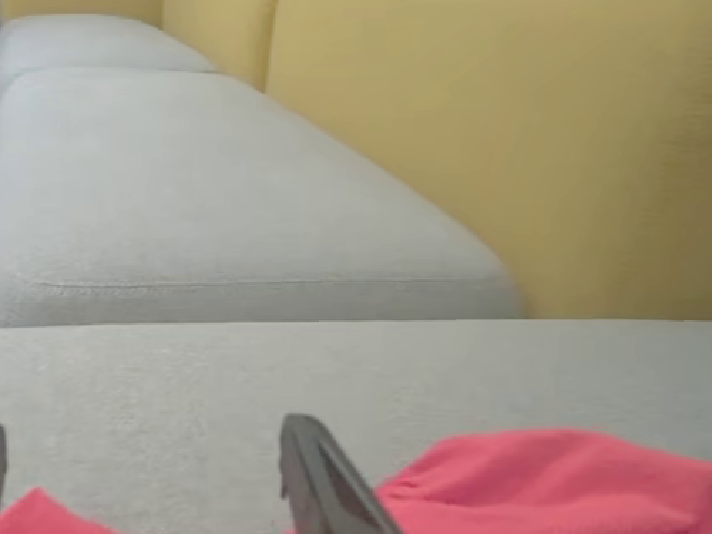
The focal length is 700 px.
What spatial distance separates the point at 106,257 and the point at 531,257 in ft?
1.54

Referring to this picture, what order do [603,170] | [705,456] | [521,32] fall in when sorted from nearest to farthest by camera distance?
[705,456] < [603,170] < [521,32]

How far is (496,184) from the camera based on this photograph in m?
0.92

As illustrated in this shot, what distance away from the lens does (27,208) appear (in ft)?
2.29

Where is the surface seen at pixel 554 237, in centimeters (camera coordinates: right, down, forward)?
(19.9, -2.7, 83.3)

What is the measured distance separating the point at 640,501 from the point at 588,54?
1.996 feet

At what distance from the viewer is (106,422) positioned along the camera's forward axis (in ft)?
1.13

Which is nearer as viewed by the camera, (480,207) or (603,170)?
(603,170)

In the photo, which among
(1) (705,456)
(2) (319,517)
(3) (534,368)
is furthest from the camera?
(3) (534,368)

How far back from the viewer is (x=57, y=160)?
83.7cm

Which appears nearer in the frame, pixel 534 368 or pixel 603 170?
pixel 534 368

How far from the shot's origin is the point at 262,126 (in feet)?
3.63

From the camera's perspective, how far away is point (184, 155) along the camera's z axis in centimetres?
88.5

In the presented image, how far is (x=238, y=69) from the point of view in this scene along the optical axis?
1.81 metres

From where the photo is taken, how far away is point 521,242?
869mm

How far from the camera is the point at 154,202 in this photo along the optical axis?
72.6 centimetres

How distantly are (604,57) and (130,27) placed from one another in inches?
75.06

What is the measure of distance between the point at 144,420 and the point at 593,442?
0.20m

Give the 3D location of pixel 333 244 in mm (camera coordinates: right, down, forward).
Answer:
(-23, -22, 732)

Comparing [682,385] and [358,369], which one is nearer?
[358,369]

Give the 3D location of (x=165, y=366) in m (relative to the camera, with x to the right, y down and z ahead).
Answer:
(-0.113, 0.059, 0.415)
